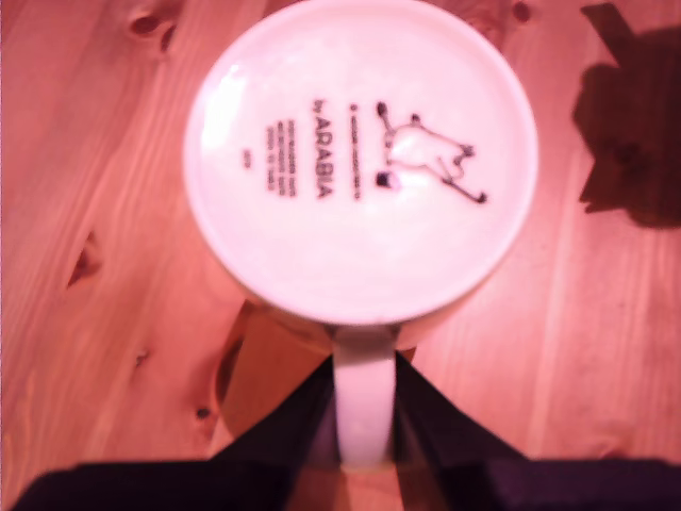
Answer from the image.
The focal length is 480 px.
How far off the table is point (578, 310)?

0.0 cm

